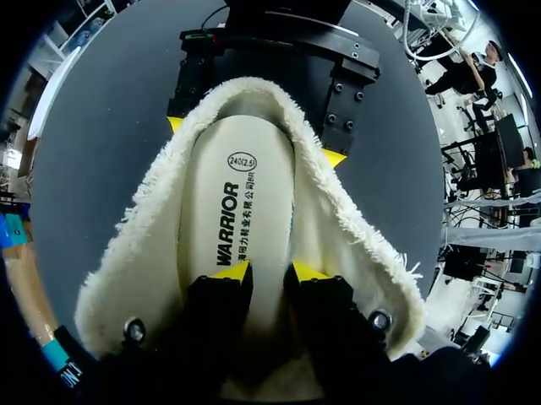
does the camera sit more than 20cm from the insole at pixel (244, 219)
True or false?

false

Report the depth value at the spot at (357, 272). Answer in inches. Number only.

2.8

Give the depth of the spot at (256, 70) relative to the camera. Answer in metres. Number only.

0.131

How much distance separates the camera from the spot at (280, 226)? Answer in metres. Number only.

0.108

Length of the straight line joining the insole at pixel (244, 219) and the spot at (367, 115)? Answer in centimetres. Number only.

14.9

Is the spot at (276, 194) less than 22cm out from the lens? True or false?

true

